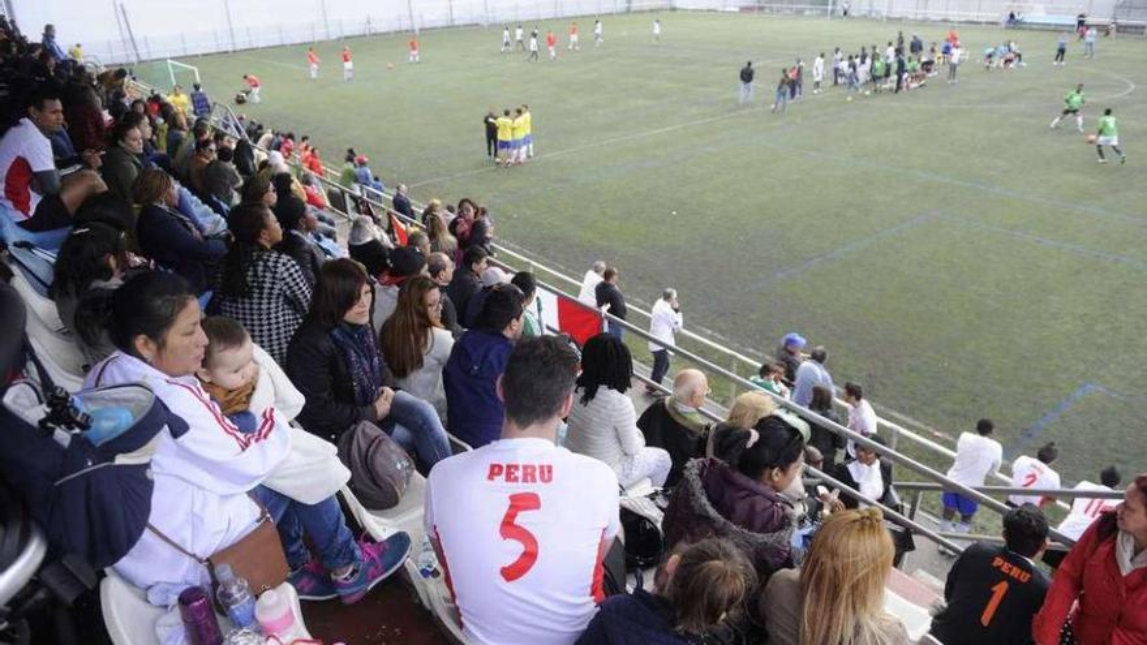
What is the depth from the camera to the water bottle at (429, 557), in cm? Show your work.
Edges: (426, 535), (432, 578)
True span across the line of sight ≈ 20.5 cm
Apparent span = √((432 - 426)² + (578 - 535)²) = 43 px
Focal length ≈ 750 px
Distance from the camera = focal length × true span / apparent span = 750 × 20.5 / 43 = 357.6 cm
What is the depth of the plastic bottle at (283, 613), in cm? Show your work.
Edges: (270, 589), (290, 644)
True span across the line of sight ≈ 22.5 cm
Apparent span = √((290 - 270)² + (644 - 589)²) = 59 px
Distance from the camera = focal length × true span / apparent span = 750 × 22.5 / 59 = 286.0 cm
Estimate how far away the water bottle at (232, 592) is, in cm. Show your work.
Edges: (217, 564), (251, 626)
True span across the line of sight ≈ 26.8 cm
Apparent span = √((251 - 217)² + (626 - 564)²) = 71 px
Distance from the camera = focal length × true span / apparent span = 750 × 26.8 / 71 = 283.1 cm
